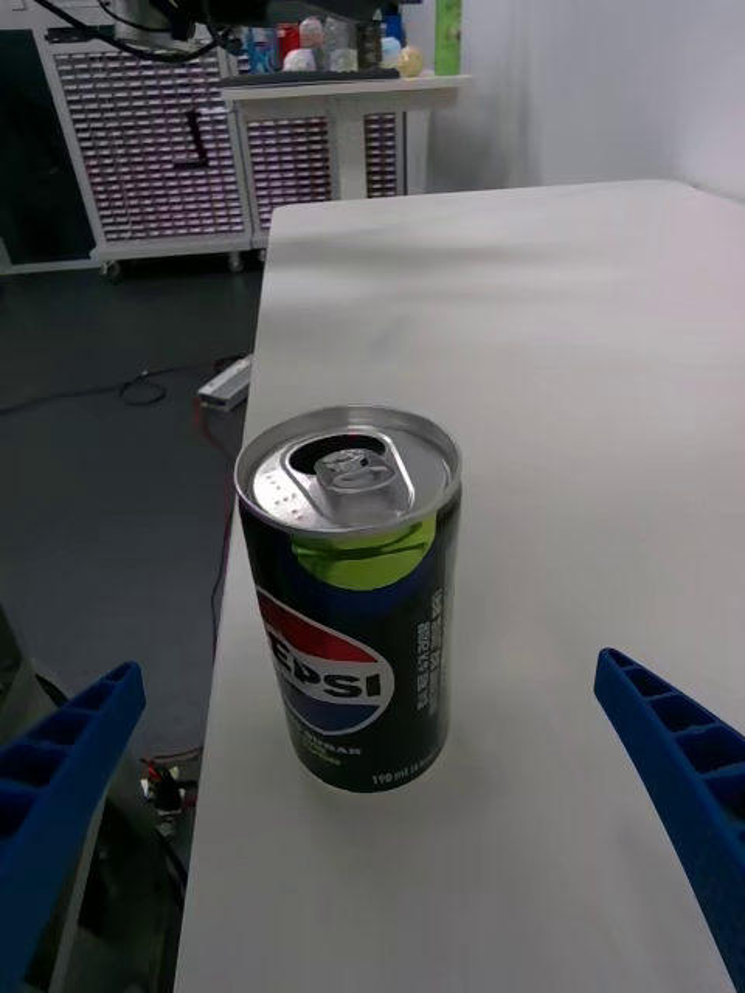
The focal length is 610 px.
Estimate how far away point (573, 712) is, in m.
0.199
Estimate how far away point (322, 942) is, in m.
0.150
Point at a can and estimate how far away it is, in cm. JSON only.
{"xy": [346, 604], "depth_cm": 13.1}
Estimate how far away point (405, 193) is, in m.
3.146
